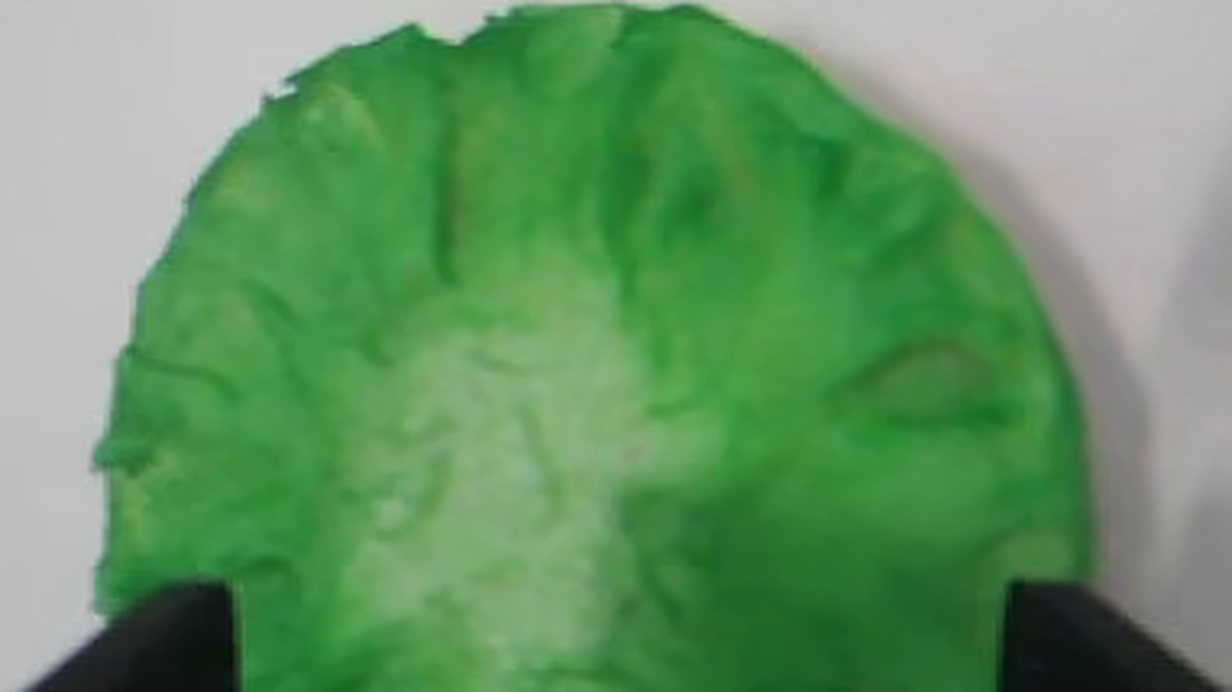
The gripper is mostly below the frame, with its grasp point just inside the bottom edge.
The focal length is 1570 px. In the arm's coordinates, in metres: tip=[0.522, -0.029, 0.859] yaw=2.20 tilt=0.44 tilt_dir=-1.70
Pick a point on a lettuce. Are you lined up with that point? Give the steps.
Lettuce: pixel (599, 402)
Going straight down, the gripper lands at: (766, 560)
Offset right in the picture ≈ -0.020 m
Offset up in the picture ≈ 0.016 m
Picture right, in the arm's axes = (cos(yaw), sin(yaw)) = (cos(2.20), sin(2.20)) = (-0.589, 0.808)
Picture up, in the arm's axes = (-sin(yaw), cos(yaw)) = (-0.808, -0.589)
Move = offset right × picture right + offset up × picture up = -0.020 × (-0.589, 0.808) + 0.016 × (-0.808, -0.589) = (-0.001, -0.026) m
Goal = tip + move = (0.522, -0.029) + (-0.001, -0.026) = (0.521, -0.055) m
Length of the move = √((-0.001)² + (-0.026)²) = 0.026 m
Lined up (within 0.02 m)? 0.026 ≥ 0.02, so no
